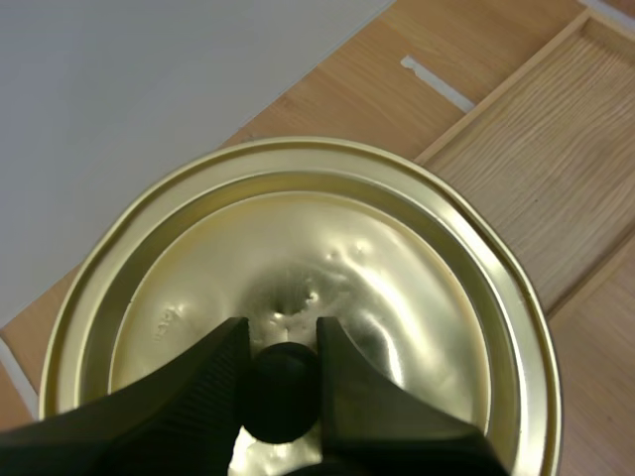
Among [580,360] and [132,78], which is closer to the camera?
[580,360]

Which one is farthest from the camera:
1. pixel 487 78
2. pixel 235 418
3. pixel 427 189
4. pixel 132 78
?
pixel 132 78

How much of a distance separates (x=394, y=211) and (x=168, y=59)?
14.77 inches

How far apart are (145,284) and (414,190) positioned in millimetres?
108

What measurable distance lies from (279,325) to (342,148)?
68mm

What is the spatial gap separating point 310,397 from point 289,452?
2.4 cm

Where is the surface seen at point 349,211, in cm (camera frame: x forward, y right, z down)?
(14.4, 0.9, -0.9)

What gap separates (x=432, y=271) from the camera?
0.452 ft

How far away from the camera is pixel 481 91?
0.350 meters

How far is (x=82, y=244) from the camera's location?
35.0cm

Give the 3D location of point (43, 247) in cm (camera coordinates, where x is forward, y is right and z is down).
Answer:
(35.6, -26.2, 1.0)

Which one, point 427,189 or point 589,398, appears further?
point 589,398

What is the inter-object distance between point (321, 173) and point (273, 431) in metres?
0.086

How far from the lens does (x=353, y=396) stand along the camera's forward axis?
6.7cm

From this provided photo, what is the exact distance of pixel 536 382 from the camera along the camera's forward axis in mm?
120

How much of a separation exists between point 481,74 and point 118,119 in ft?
1.183

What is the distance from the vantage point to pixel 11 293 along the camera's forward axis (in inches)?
13.51

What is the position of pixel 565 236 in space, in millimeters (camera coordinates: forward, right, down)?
(295, 186, 0)

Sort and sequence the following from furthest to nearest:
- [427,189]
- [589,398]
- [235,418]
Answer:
[589,398] > [427,189] > [235,418]

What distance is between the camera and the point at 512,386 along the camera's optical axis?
0.404 ft

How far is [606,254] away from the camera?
0.288 metres

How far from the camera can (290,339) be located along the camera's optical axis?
135 mm

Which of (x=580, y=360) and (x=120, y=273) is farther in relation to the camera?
(x=580, y=360)
